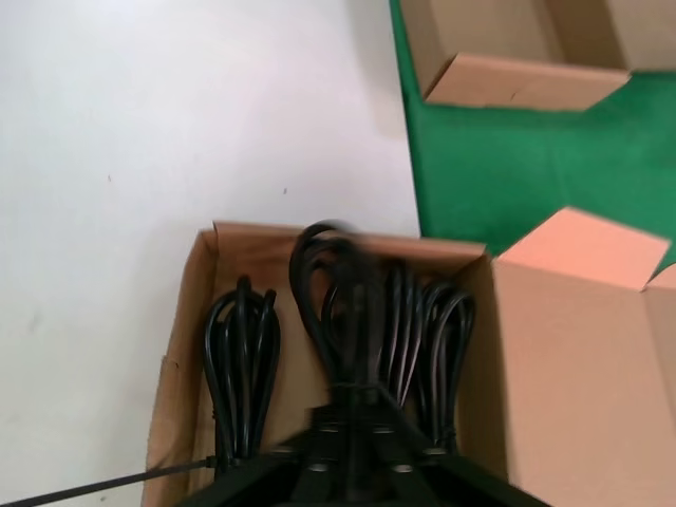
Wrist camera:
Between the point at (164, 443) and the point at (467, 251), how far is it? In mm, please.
221
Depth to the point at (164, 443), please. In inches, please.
8.5
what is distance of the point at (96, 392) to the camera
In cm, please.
25.8
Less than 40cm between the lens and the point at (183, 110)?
yep
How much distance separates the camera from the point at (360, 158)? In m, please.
0.346
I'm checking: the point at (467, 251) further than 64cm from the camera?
nope
